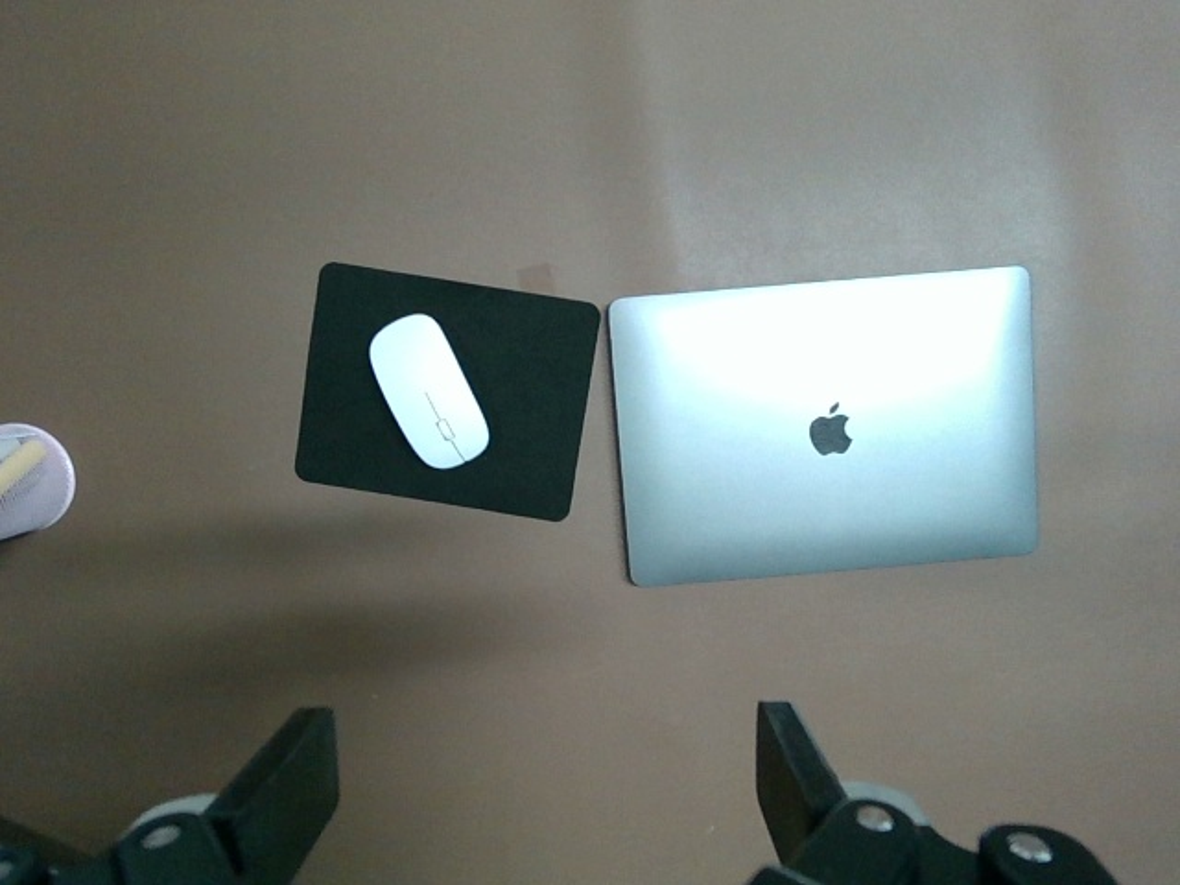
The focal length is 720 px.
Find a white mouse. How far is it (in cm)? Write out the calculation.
Location: (436, 410)
Endpoints: (392, 323), (462, 461)
Size in pixels = √((462 − 392)² + (461 − 323)²) = 155 px
Actual size ≈ 11.0 cm
Distance from the camera = focal length × actual size / size in pixels = 720 × 11.0 / 155 = 51.1 cm
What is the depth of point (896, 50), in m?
0.499
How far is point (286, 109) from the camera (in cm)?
50.5
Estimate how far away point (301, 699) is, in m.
0.546
